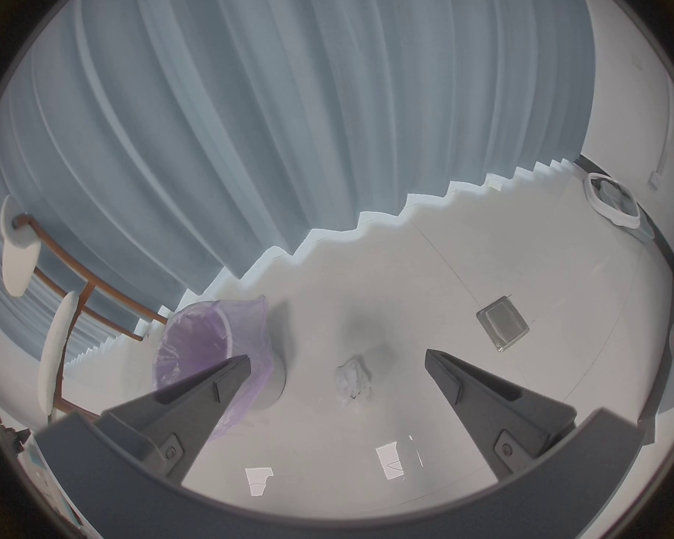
Q: i need the depth for the surface at (232, 219)
[a] 13.0 inches [b] 21.3 inches [c] 4.8 inches [d] 7.9 inches
A: [b] 21.3 inches
Q: Between the surface at (333, 408) and the surface at (263, 169), how far is it?
[a] 23.5 inches [b] 65.1 inches [c] 46.3 inches [d] 33.0 inches
A: [a] 23.5 inches
Q: Distance between the surface at (232, 219) and the surface at (321, 91) please
[a] 17.2 inches [b] 26.5 inches
A: [a] 17.2 inches
